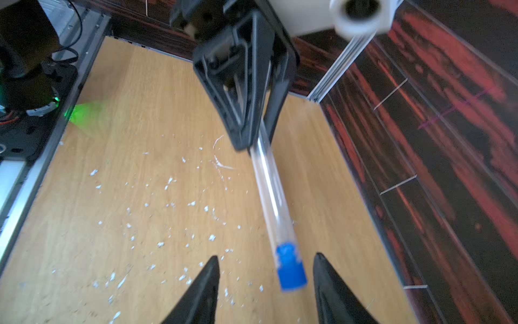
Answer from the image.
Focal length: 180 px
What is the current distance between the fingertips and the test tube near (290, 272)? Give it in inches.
0.7 in

